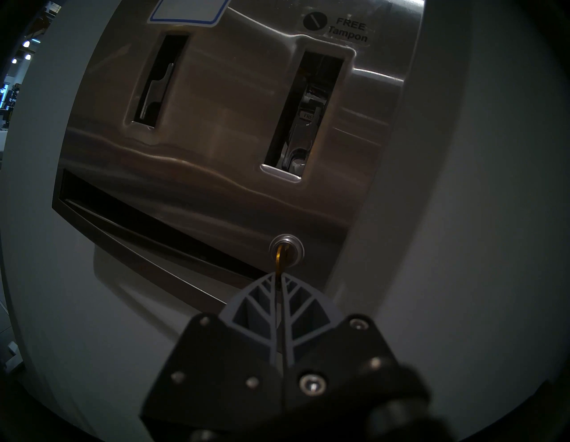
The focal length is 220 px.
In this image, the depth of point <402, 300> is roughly 243 millimeters.
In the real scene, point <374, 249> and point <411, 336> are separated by 125 millimeters, point to point.
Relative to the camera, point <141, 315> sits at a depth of 262 millimeters.
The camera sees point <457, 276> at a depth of 236 millimeters.
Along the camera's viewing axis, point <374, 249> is 241 millimeters out.
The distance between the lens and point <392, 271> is 242 millimeters.
